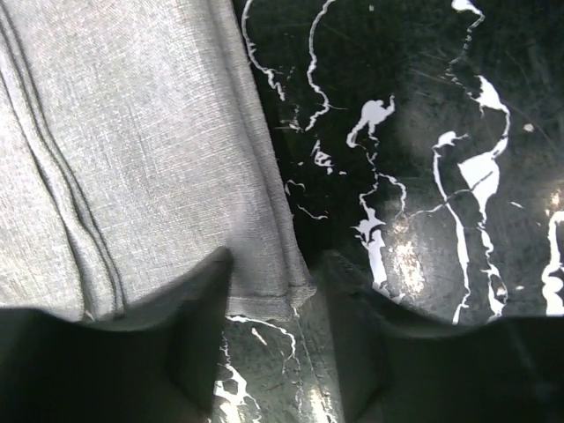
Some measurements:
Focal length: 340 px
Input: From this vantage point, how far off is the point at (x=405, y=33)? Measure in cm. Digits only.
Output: 12.4
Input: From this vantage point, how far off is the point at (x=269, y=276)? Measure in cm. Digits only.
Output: 13.7
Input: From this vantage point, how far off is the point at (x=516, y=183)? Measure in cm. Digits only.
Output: 13.2
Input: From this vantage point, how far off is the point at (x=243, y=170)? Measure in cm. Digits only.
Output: 12.9
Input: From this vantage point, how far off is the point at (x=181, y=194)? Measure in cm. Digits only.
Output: 14.5
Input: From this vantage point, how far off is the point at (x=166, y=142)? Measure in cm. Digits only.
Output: 13.9
